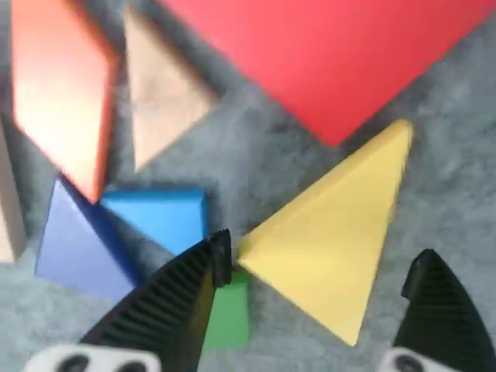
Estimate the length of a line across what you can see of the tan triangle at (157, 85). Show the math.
Physical span ≈ 2.0 cm
Opposite edges: (130, 87), (202, 82)
Span in the image = √((202 − 130)² + (87 − 82)²) = 72 px
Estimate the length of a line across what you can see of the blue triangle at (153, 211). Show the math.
Physical span ≈ 1.8 cm
Opposite edges: (153, 190), (154, 241)
Span in the image = √((154 − 153)² + (241 − 190)²) = 51 px
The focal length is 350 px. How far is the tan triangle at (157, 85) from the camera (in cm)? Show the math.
Distance = focal length × physical span ÷ span in the image = 350 × 2.0 ÷ 72 = 9.7 cm
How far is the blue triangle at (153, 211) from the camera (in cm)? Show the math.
Distance = focal length × physical span ÷ span in the image = 350 × 1.8 ÷ 51 = 12.4 cm
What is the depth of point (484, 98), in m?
0.10
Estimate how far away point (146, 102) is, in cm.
9.9
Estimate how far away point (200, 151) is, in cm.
11.4
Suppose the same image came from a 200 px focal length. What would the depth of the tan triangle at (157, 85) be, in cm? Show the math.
Distance = focal length × physical span ÷ span in the image = 200 × 2.0 ÷ 72 = 5.6 cm
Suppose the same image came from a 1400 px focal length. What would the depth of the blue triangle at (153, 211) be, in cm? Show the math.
Distance = focal length × physical span ÷ span in the image = 1400 × 1.8 ÷ 51 = 49.4 cm
